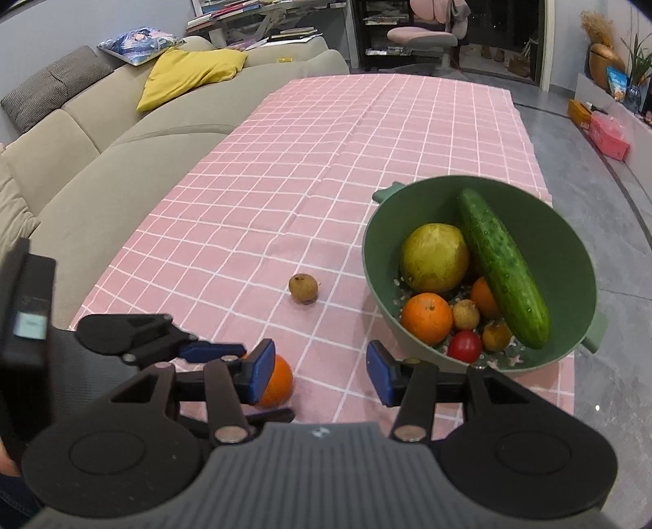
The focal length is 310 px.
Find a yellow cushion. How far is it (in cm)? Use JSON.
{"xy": [177, 72], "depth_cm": 99.8}
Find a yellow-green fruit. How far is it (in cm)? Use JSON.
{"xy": [435, 252], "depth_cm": 24.3}
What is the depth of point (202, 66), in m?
1.003
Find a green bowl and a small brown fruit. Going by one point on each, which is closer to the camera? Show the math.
Green bowl: at (558, 259), depth ≈ 21.9 cm
Small brown fruit: at (304, 289), depth ≈ 28.9 cm
Depths: 21.9 < 28.9
Answer: green bowl
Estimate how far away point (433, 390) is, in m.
0.079
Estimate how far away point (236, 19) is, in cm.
132.7
